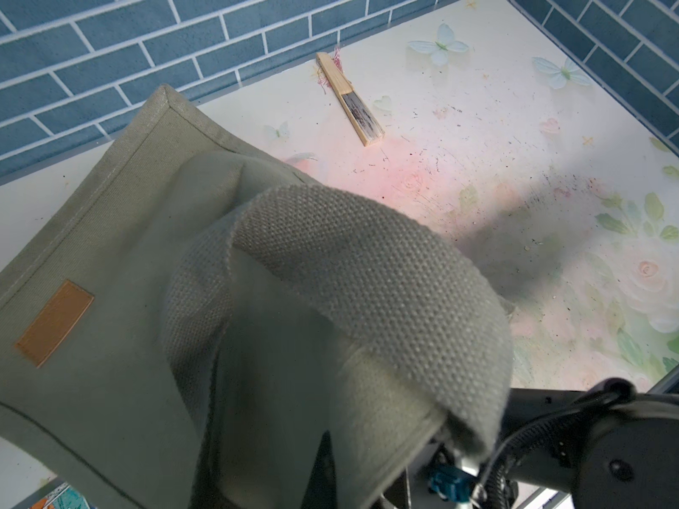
<question>The spot at pixel (482,193) or the spot at pixel (524,83): which one is nearer the camera?</question>
<answer>The spot at pixel (482,193).</answer>
<question>Which is farther from the spot the photo was taken from, the spot at pixel (16,55) or the spot at pixel (290,72)?</question>
<answer>The spot at pixel (290,72).</answer>
<question>Which one is less deep in the scene, the spot at pixel (642,436) or the spot at pixel (267,107)?</question>
<answer>The spot at pixel (642,436).</answer>
<question>Report the depth value at the spot at pixel (661,200).</question>
<answer>18.8 inches.</answer>
